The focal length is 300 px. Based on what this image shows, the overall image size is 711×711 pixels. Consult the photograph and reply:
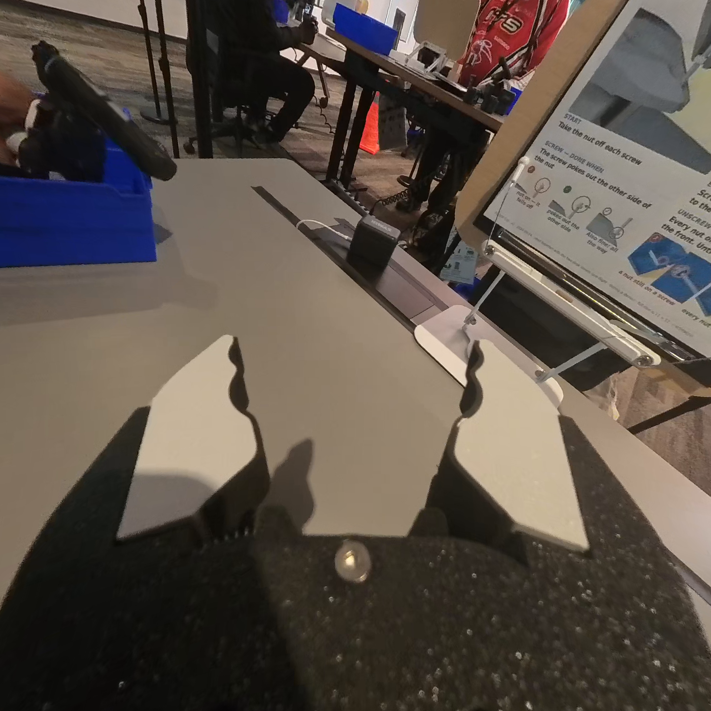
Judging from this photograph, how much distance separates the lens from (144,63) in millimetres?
2957

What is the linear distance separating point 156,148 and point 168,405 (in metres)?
0.348

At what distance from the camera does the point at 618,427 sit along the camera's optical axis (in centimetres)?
46.9

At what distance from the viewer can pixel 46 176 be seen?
0.951ft

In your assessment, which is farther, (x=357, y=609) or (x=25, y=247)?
(x=25, y=247)

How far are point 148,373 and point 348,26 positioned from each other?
2.176 metres

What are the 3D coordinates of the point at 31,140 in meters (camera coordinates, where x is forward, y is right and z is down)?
(0.271, -0.295, -0.195)

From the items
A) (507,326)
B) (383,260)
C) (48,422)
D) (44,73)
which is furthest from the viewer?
(507,326)

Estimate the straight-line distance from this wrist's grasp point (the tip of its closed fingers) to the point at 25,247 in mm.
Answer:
399

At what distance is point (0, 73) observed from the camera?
27.0 cm

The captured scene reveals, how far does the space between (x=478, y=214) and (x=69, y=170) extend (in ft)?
1.464

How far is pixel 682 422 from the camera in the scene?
6.118 ft

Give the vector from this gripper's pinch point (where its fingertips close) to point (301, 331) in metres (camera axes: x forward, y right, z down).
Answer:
(0.250, -0.071, -0.022)

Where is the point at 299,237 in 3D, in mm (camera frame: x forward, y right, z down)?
(530, -99, -210)

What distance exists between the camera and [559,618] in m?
0.043

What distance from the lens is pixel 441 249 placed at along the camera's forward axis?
6.656 ft

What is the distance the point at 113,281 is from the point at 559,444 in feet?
1.479

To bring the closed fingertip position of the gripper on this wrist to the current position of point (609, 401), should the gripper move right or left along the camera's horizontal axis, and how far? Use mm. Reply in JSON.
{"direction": "right", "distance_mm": 1318}

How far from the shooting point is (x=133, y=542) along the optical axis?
5.5 cm

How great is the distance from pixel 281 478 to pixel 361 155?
145.97 inches

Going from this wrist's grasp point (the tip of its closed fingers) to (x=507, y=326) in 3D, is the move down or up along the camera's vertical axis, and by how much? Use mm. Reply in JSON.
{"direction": "up", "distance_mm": 99}

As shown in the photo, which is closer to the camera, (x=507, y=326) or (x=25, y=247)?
(x=25, y=247)

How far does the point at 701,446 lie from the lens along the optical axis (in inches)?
69.63

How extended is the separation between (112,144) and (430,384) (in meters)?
0.561

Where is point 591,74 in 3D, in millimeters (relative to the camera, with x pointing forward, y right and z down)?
(268, 212, -252)

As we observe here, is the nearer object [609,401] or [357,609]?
[357,609]

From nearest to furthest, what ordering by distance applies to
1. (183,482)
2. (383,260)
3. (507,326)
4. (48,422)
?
(183,482), (48,422), (383,260), (507,326)
